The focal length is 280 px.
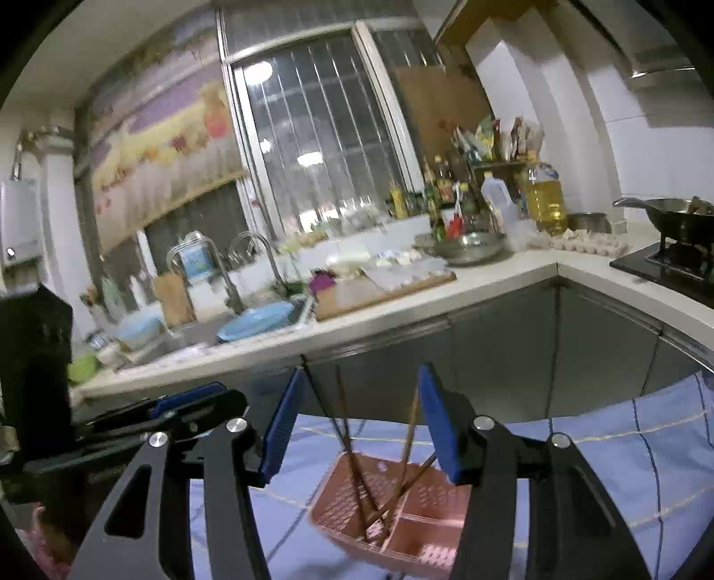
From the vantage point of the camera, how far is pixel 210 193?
1.085 metres

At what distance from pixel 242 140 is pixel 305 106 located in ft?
1.243

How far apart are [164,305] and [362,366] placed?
1071 mm

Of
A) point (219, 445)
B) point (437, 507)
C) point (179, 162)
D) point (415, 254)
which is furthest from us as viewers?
point (179, 162)

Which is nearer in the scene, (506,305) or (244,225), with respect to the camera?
(506,305)

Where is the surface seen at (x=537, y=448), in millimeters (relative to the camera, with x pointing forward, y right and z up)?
(63, 54, -44)

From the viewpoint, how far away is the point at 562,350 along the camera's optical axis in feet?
2.278

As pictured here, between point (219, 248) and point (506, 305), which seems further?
point (219, 248)

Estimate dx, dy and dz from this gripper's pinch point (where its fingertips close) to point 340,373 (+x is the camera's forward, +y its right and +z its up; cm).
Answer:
(55.1, -5.1, -13.7)

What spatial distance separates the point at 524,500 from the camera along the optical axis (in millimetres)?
229

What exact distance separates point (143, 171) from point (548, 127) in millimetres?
1882

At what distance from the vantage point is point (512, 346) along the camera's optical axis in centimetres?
70.0

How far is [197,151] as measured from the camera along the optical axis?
3.233 feet

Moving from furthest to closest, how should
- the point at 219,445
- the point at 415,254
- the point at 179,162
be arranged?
the point at 179,162
the point at 415,254
the point at 219,445

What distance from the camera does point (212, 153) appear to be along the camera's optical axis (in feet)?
3.292

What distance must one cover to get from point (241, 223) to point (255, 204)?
119mm

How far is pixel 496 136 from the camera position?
83.6 centimetres

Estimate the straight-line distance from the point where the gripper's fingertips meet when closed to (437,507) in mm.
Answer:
212

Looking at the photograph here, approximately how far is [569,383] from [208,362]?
109.0cm

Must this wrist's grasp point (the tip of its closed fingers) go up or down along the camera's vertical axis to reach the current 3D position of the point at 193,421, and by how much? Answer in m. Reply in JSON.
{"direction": "down", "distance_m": 0.024}

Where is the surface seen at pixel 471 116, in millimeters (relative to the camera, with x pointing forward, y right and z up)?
(1020, 539, 913)

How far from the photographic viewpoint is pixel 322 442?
0.430 m

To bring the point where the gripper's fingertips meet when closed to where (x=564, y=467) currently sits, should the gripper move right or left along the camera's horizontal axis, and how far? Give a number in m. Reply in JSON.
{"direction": "right", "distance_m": 0.058}

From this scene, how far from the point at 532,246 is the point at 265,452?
944mm

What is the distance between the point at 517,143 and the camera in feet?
2.771

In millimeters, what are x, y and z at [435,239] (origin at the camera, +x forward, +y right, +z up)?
(1046, 299, 260)

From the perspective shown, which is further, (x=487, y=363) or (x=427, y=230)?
(x=427, y=230)
